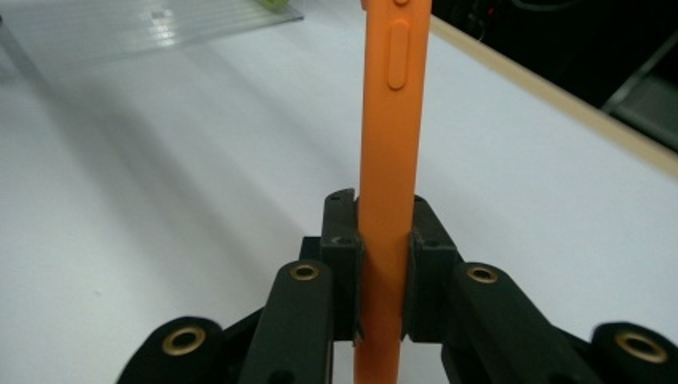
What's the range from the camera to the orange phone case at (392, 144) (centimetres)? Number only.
7
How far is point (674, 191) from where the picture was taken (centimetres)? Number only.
27
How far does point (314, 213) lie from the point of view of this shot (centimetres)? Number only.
19
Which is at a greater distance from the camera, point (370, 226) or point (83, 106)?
point (83, 106)
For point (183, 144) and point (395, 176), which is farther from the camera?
point (183, 144)
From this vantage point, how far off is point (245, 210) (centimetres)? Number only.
19
